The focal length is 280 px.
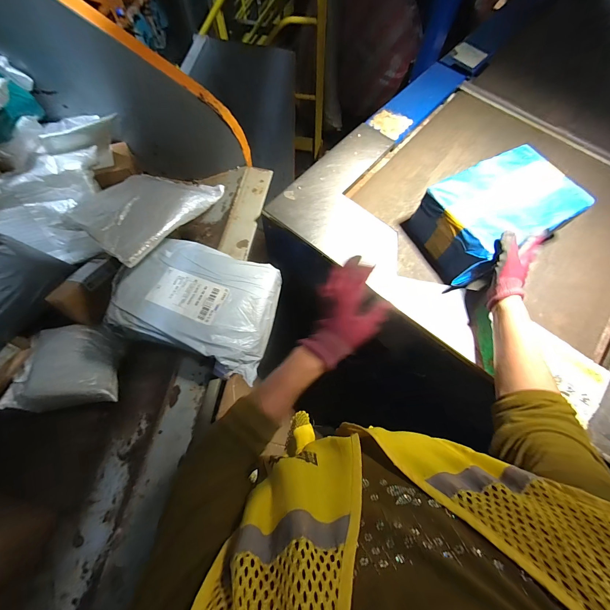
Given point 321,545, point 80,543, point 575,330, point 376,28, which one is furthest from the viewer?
point 376,28

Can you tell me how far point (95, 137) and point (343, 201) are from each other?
0.557 m

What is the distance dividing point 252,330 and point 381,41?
1.757 metres

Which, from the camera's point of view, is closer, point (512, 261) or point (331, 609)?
point (331, 609)

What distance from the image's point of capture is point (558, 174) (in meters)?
0.577

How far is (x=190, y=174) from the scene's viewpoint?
0.823m

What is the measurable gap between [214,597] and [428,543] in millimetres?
154

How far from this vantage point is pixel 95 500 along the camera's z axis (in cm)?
48.5

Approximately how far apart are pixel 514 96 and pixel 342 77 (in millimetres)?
1061

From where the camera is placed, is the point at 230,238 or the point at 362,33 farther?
the point at 362,33

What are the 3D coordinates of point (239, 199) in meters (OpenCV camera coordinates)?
(-0.161, -0.258, 0.694)

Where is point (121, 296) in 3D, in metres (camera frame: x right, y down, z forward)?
(-0.311, -0.014, 0.481)

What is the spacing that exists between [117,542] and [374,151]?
0.926 metres

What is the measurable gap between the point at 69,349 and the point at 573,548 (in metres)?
0.752

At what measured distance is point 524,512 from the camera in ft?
0.719

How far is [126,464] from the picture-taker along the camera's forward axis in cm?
49.0

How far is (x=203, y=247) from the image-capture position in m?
0.549

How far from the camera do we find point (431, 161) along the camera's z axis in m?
0.751

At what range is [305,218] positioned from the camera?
62.4cm

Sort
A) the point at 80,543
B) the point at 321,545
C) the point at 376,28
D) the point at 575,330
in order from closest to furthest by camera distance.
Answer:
1. the point at 321,545
2. the point at 80,543
3. the point at 575,330
4. the point at 376,28

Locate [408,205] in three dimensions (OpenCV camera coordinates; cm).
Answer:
(25.3, -24.3, 69.7)

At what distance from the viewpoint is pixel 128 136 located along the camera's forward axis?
718 millimetres

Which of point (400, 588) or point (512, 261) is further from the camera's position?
point (512, 261)
